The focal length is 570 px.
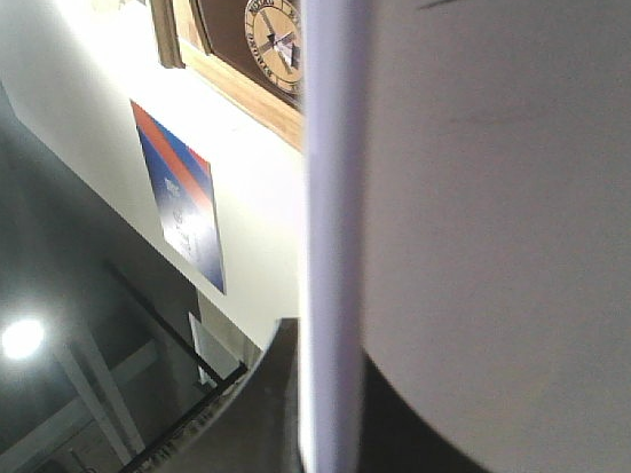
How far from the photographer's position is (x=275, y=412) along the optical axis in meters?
0.081

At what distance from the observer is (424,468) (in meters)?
0.068

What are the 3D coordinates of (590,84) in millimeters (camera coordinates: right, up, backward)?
(147, 82, -305)

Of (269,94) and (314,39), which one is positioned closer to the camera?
(314,39)

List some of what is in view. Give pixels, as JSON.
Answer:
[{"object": "white paper", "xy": [493, 189]}]

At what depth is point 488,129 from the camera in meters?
0.344

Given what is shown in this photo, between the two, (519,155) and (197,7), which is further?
(197,7)

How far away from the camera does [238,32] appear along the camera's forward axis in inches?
36.15

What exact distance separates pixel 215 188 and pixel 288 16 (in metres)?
0.593

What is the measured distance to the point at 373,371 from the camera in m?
0.093

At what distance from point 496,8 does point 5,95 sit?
2582 millimetres

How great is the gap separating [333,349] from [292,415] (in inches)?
0.80

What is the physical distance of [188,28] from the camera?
101.1 cm

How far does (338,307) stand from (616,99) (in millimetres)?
292

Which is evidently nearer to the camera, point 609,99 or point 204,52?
point 609,99

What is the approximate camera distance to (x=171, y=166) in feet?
4.709

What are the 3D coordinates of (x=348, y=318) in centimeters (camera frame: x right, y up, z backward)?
(0.5, -1.3, -9.1)

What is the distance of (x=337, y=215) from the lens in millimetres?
66
